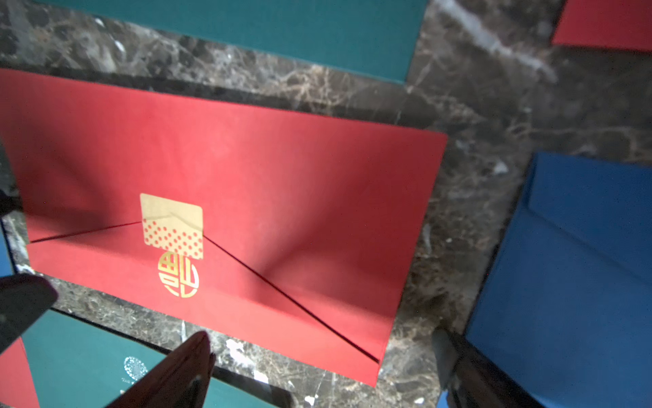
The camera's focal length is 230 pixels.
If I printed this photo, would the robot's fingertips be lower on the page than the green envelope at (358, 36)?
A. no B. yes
B
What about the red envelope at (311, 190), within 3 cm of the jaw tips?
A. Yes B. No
B
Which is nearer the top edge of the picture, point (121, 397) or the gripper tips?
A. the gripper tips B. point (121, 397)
A
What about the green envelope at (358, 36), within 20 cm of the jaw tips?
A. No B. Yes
B
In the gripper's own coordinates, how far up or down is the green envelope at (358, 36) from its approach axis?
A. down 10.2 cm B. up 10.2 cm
B
